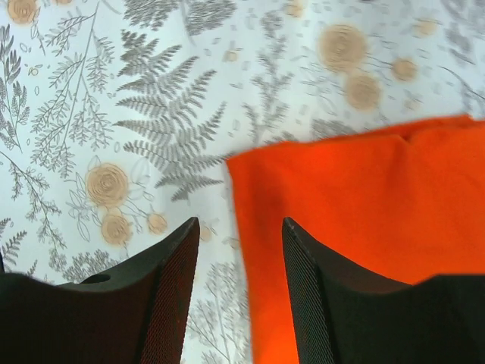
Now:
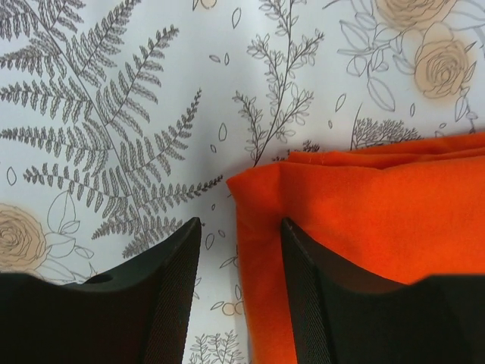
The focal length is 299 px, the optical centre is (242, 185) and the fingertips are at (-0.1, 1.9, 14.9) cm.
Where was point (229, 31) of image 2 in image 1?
[242, 72]
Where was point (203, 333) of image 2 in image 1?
[216, 261]
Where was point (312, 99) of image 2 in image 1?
[287, 108]
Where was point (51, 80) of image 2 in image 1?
[148, 95]
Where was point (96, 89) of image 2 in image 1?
[170, 100]
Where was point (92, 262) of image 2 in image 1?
[152, 203]
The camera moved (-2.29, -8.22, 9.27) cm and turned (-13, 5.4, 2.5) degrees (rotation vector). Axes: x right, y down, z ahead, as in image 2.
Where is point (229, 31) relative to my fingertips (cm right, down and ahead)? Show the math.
Same point in image 1: (242, 72)
Lens distortion: small
Without the rotation = (242, 72) rotated by (13, -5.4, -2.5) degrees = (205, -15)
Shift in y = -15 - 31 = -46 px
Pixels from centre = -15 - 185 = -200 px
Depth = (focal length * move down - pixels from centre * move ahead) / shift = (299 * (-8.22) - (-200) * 9.27) / (-46) = (-2457.78 - (-1854)) / (-46) = -603.78 / (-46) = 13.1 cm
Right of the camera = (x - centre x) * depth / focal length = (229 - 242) * 13.1 / 299 = -0.6 cm
Down from the camera = (y - centre y) * depth / focal length = (31 - 185) * 13.1 / 299 = -6.7 cm
From the fingertips = (right, down, depth) - fingertips = (-0.6, -6.7, 13.1) - (-0.1, 1.9, 14.9) = (-0.5, -8.6, -1.8) cm
Between the fingers? no
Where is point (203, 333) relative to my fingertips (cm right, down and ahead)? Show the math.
Same point in image 1: (216, 261)
Lens distortion: small
Without the rotation = (216, 261) rotated by (13, -5.4, -2.5) degrees = (190, 194)
Shift in y = 194 - 333 = -139 px
Pixels from centre = 194 - 185 = 9 px
Depth = (focal length * move down - pixels from centre * move ahead) / shift = (299 * (-8.22) - 9 * 9.27) / (-139) = (-2457.78 - 83.43) / (-139) = -2541.21 / (-139) = 18.3 cm
Right of the camera = (x - centre x) * depth / focal length = (203 - 242) * 18.3 / 299 = -2.4 cm
Down from the camera = (y - centre y) * depth / focal length = (333 - 185) * 18.3 / 299 = 9.1 cm
From the fingertips = (right, down, depth) - fingertips = (-2.4, 9.1, 18.3) - (-0.1, 1.9, 14.9) = (-2.3, 7.2, 3.4) cm
Between the fingers? no
